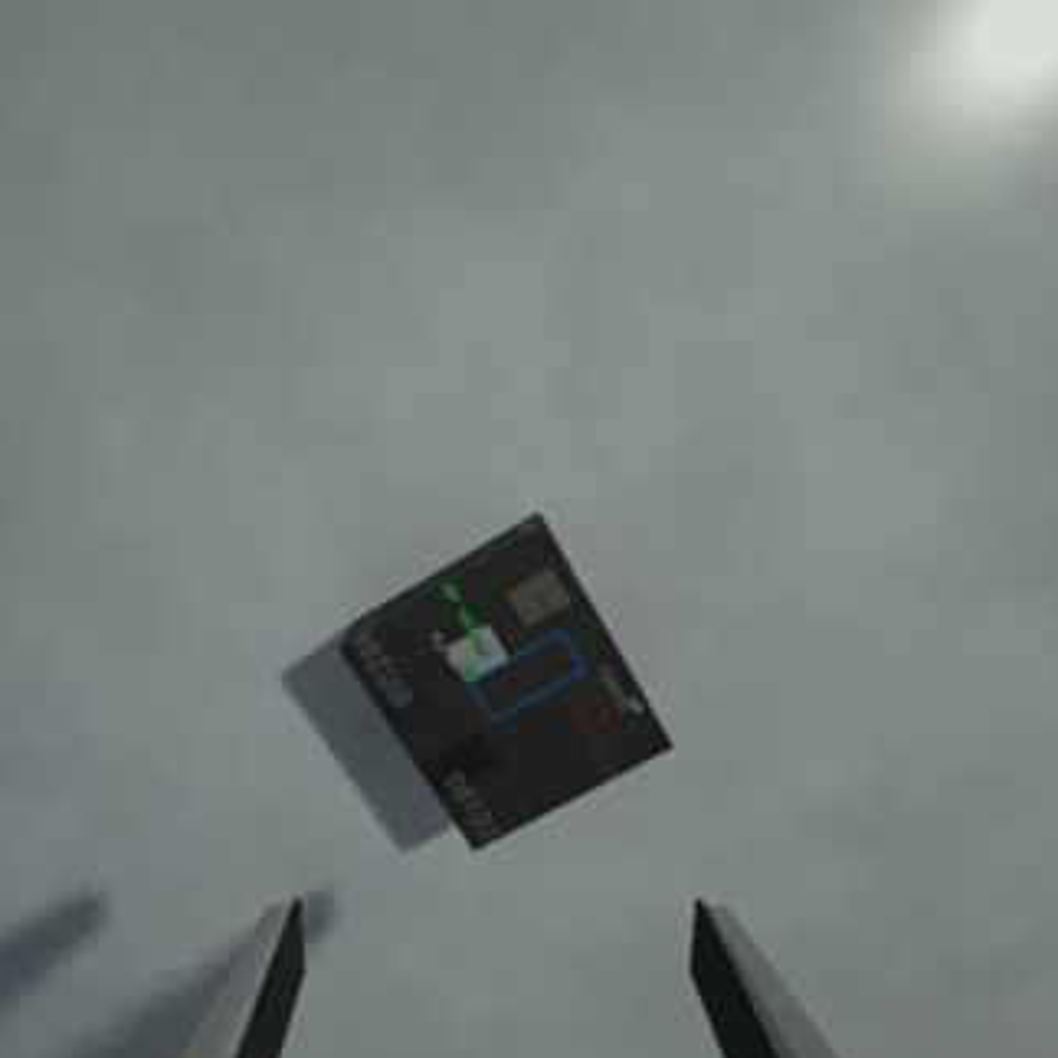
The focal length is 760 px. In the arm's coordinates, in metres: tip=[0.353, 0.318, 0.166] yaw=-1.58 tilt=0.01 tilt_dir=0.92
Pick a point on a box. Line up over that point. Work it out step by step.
Box: pixel (506, 686)
Going straight down, the gripper lands at: (489, 741)
Gap right in the image ≈ 0.004 m
Gap up in the image ≈ 0.014 m
Image right, in the arm's axes = (cos(yaw), sin(yaw)) = (cos(-1.58), sin(-1.58)) = (-0.009, -1.000)
Image up, in the arm's axes = (-sin(yaw), cos(yaw)) = (1.000, -0.009)
Move = gap right × image right + gap up × image up = 0.004 × (-0.009, -1.000) + 0.014 × (1.000, -0.009) = (0.014, -0.004) m
New position = tip + move = (0.353, 0.318) + (0.014, -0.004) = (0.367, 0.314) m
Length of the move = √(0.014² + (-0.004)²) = 0.015 m
Already lined up (within 0.02 m)? 0.015 < 0.02, so yes
